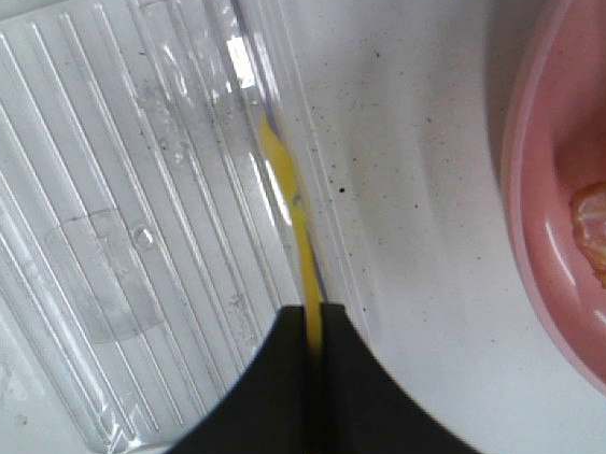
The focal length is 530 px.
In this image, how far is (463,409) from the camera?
22.1 centimetres

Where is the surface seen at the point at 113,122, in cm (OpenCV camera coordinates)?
(-6.2, -3.5, 17.5)

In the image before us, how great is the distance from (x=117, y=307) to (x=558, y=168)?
16.3 centimetres

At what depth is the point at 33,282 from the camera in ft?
0.662

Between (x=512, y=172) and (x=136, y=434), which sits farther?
(x=136, y=434)

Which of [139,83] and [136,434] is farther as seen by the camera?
[136,434]

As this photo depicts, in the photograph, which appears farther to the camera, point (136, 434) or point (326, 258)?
point (136, 434)

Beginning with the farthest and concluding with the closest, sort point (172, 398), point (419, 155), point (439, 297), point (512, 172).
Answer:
point (172, 398)
point (439, 297)
point (419, 155)
point (512, 172)

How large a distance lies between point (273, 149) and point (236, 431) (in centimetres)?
11.8

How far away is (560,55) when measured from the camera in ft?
0.508

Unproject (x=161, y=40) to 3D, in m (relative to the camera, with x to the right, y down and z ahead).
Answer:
(-0.044, -0.058, 0.164)

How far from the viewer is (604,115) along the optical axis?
0.165 m

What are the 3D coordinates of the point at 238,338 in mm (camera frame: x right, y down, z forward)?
(-25, 43, 209)

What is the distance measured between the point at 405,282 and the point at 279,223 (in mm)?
52

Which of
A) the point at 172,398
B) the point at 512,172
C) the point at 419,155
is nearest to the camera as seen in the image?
the point at 512,172

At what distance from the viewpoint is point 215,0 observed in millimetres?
158

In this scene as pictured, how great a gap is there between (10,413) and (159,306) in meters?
0.087

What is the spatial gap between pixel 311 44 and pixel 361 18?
1.7 cm

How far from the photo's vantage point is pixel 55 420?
0.230m

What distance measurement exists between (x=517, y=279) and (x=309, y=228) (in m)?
0.079

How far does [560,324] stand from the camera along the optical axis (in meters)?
0.172

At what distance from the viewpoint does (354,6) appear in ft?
0.520

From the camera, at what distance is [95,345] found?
212mm
